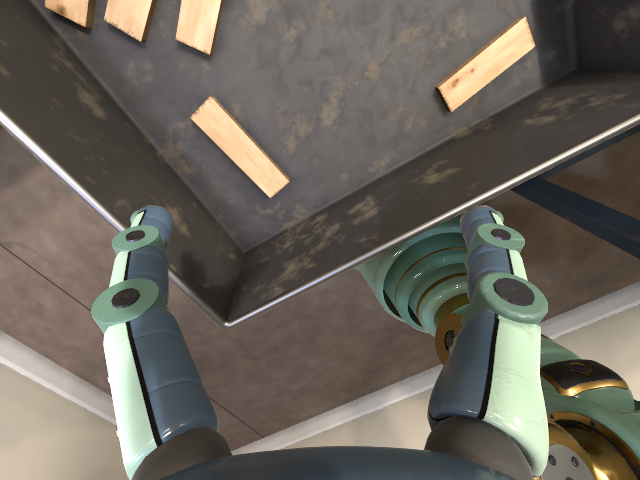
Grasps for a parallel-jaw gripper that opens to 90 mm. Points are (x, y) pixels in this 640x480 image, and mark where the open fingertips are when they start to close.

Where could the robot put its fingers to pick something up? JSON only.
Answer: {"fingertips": [[472, 46], [490, 86]]}

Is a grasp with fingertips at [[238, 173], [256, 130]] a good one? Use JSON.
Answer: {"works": true}

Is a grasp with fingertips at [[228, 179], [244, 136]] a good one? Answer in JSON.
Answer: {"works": false, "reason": "finger_hits_object"}

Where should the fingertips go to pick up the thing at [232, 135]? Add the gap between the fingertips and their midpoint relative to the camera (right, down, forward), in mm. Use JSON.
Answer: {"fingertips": [[229, 163], [259, 135]], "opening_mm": 67, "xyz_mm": [-122, -146, 478]}

